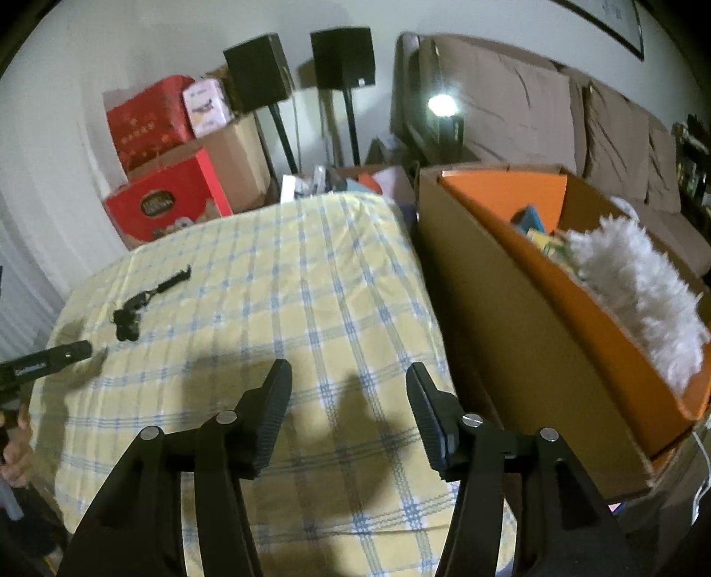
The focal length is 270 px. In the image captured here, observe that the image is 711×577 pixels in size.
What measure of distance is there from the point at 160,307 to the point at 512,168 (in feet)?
1.481

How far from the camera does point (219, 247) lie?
1.033 feet

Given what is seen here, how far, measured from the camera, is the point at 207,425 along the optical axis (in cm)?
6.9

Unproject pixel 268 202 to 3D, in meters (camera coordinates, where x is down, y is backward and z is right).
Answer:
(-0.270, -0.749, -0.235)

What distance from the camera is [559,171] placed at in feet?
0.917

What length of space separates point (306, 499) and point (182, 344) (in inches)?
6.91

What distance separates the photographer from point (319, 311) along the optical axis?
0.226m

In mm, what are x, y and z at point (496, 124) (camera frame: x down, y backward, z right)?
(-487, -587, 424)

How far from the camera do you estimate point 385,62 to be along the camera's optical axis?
73.1 cm

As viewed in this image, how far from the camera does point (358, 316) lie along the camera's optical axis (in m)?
0.216

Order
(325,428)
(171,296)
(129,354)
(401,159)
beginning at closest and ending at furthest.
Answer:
1. (325,428)
2. (129,354)
3. (171,296)
4. (401,159)

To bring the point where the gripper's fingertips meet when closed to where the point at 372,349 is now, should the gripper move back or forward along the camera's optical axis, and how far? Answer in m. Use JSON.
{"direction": "forward", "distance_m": 0.065}

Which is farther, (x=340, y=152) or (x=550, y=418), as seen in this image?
(x=340, y=152)

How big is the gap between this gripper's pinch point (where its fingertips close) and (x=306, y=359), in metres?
0.075

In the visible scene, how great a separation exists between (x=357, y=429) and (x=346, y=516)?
57 millimetres

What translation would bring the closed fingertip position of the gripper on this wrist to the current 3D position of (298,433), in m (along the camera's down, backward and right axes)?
(0.053, -0.029, -0.033)

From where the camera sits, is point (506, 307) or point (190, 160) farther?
point (190, 160)

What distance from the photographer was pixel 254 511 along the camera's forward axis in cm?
12.2

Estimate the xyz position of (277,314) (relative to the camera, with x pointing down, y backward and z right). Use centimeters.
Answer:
(1.7, -23.0, -6.1)

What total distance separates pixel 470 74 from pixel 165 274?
2.923 ft

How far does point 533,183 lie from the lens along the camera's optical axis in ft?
0.885

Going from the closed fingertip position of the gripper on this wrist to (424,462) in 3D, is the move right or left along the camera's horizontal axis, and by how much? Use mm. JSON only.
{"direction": "right", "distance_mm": 43}

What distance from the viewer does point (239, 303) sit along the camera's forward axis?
9.61 inches

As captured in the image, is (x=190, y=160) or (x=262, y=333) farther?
(x=190, y=160)

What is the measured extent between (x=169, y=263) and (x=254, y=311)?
183 mm

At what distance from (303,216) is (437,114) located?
399 millimetres

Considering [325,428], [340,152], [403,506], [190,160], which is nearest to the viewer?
[403,506]
